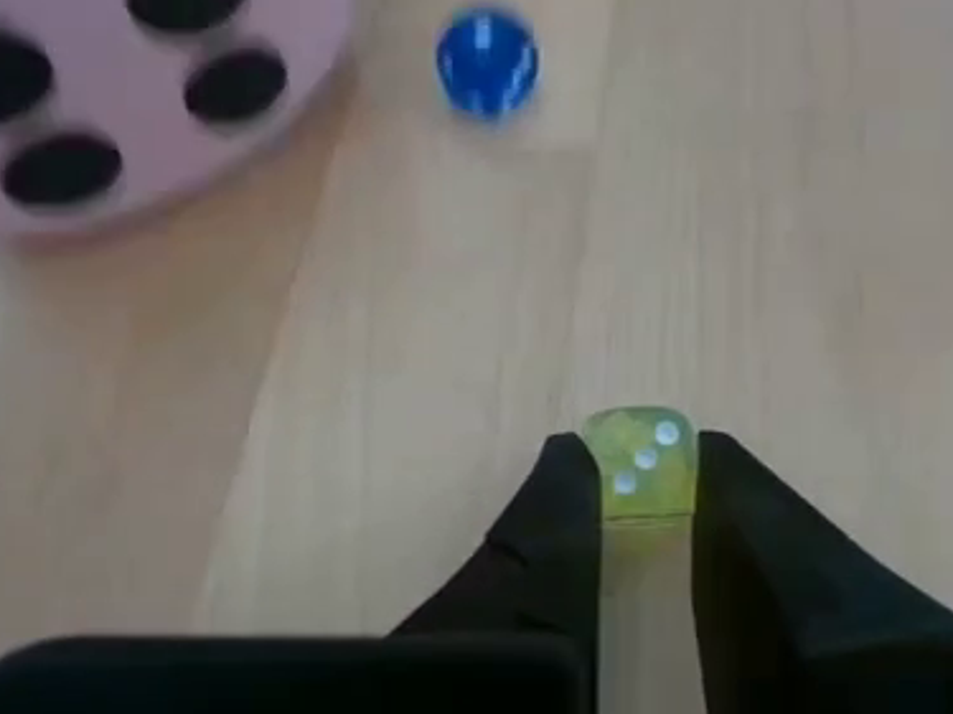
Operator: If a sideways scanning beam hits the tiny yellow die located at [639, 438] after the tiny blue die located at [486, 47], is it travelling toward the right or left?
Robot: right
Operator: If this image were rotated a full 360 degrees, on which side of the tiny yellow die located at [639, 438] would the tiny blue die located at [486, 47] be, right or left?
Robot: left
